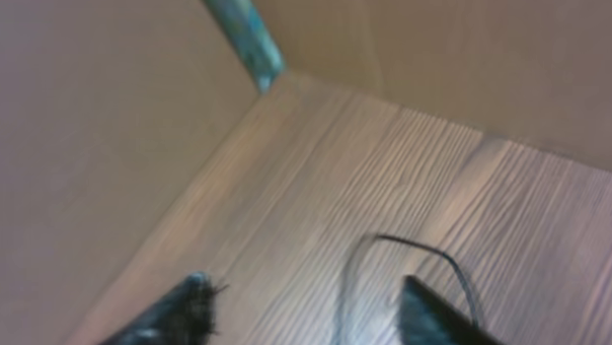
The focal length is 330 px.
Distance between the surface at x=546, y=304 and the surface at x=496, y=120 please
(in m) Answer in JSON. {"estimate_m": 0.214}
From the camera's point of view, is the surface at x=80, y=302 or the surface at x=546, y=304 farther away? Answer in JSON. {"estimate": "surface at x=80, y=302"}
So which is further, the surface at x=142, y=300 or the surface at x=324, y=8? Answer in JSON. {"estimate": "surface at x=142, y=300"}
